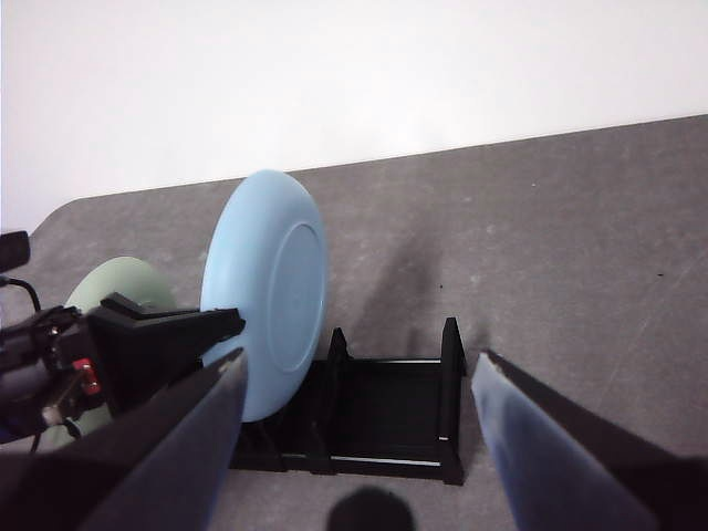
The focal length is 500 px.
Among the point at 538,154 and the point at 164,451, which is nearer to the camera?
the point at 164,451

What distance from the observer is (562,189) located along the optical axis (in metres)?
0.649

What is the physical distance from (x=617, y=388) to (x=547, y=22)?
0.473m

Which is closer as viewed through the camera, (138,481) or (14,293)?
(138,481)

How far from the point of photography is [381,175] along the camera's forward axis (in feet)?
2.581

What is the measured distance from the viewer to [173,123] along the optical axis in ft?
2.810

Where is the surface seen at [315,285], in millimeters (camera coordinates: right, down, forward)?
(-43, 20, 452)

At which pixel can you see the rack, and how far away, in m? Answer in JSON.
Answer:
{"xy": [387, 415], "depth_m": 0.480}

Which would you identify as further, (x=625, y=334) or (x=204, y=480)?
(x=625, y=334)

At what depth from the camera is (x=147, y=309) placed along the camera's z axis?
0.351 m

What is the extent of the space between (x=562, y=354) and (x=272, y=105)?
576 millimetres

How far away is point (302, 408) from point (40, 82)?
748 mm

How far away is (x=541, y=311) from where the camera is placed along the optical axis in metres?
0.524

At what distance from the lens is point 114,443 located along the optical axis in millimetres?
81

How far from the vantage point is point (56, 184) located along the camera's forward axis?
995mm

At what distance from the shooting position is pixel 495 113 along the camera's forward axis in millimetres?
745

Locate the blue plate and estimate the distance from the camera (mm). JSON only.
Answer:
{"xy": [271, 293], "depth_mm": 370}

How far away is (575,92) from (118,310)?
652 mm

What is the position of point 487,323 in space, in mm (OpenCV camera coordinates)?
(133, 64, 532)
